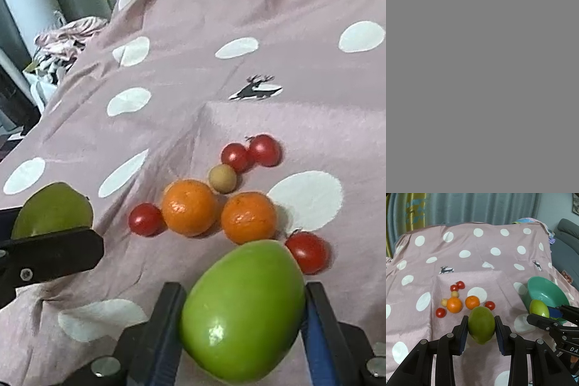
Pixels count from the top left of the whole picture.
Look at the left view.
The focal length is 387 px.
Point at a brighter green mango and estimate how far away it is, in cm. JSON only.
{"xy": [244, 321], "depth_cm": 9.3}
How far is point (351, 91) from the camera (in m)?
0.411
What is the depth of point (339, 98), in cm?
40.4
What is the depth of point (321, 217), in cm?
30.3
